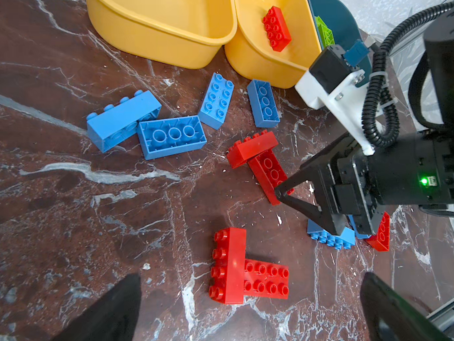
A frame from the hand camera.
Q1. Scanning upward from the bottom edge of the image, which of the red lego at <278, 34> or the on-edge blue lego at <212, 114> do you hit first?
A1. the on-edge blue lego

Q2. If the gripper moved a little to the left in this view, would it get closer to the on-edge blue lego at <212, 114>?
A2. yes

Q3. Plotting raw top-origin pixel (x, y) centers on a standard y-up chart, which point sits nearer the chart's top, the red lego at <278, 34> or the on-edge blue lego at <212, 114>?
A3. the on-edge blue lego

